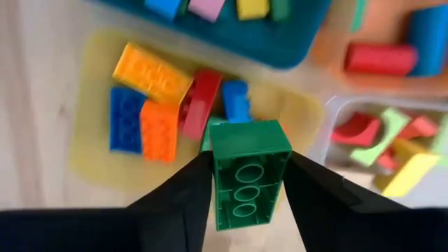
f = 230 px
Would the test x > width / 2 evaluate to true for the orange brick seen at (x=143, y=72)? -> no
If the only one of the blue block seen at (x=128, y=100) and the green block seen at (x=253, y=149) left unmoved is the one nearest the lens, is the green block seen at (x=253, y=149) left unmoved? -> yes
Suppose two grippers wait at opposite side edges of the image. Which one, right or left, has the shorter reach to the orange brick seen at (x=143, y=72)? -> left
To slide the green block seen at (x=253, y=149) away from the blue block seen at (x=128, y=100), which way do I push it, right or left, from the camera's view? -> right
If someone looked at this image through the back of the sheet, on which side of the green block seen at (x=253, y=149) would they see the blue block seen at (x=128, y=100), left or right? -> right
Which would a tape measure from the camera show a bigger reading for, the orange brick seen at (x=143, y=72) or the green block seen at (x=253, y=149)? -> the orange brick
